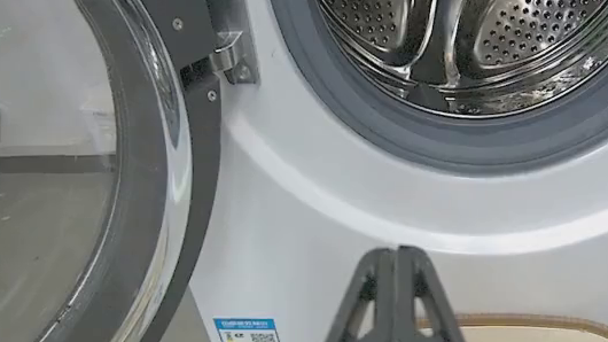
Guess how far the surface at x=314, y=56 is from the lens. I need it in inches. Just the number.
18

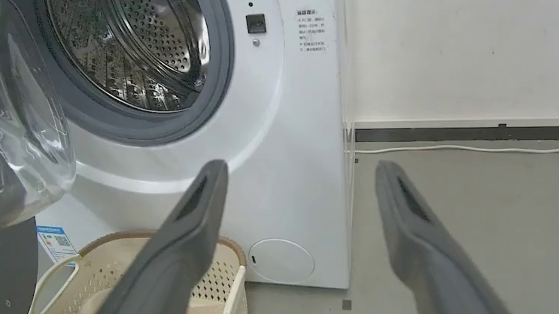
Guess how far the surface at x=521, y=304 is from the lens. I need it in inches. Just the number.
24

